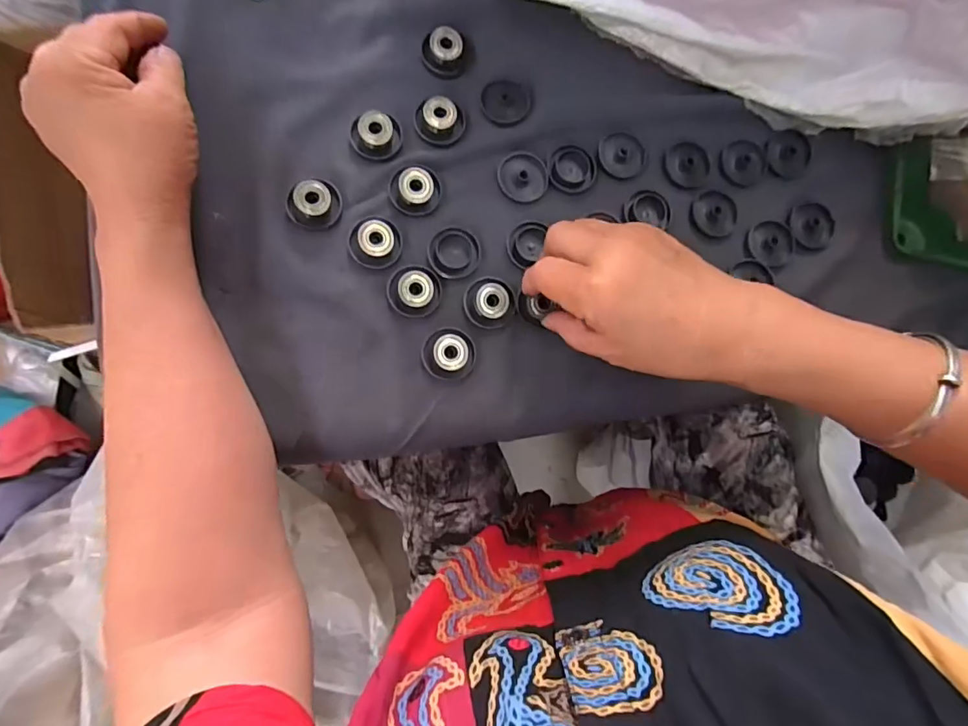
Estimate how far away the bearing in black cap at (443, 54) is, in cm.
33.7
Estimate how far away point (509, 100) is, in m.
0.337
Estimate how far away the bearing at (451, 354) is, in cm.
31.4
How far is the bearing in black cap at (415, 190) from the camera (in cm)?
32.4
